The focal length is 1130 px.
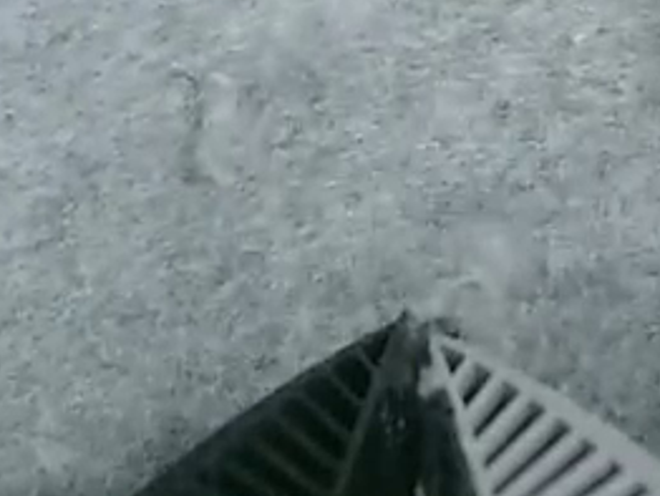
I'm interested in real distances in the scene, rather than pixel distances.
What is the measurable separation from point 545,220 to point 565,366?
4.0 cm

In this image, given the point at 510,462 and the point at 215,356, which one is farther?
the point at 215,356

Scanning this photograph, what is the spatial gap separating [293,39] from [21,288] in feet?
0.321

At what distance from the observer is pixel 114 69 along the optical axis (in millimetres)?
324

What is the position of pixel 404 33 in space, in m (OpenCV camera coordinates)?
(0.020, -0.058, 0.306)

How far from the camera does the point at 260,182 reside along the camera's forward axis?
28.0 cm

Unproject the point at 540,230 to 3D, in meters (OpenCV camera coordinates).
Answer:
(0.047, -0.004, 0.250)

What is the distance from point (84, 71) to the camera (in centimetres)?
32.6

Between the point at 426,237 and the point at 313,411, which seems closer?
the point at 313,411

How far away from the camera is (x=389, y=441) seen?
0.114m

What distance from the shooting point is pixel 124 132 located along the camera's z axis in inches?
12.00

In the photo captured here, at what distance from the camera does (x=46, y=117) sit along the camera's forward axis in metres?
0.316

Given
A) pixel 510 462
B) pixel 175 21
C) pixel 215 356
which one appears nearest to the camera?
pixel 510 462

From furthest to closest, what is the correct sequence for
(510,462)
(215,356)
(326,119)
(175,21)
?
(175,21) > (326,119) > (215,356) > (510,462)

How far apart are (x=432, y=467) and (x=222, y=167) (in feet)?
0.591

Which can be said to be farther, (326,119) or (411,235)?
(326,119)

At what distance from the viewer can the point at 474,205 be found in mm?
259

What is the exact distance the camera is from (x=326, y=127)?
288 mm

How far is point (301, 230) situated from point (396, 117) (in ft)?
0.135

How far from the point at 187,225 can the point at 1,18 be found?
0.384ft

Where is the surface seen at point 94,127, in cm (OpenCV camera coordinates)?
(-6.1, -3.2, 30.8)

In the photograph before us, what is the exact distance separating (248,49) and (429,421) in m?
0.217

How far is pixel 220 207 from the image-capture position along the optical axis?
0.911 feet
